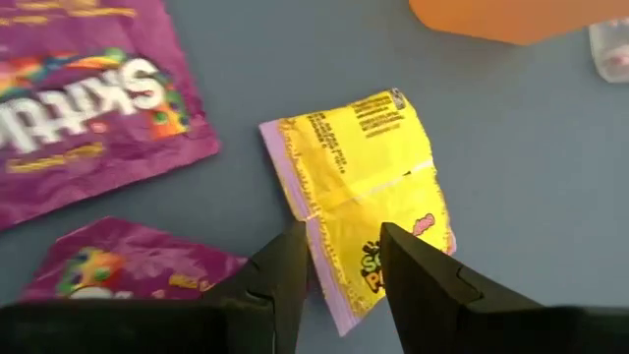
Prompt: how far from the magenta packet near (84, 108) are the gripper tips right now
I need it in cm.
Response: 8.7 centimeters

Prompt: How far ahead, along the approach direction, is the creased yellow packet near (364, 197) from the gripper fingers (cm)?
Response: 1.7 centimeters

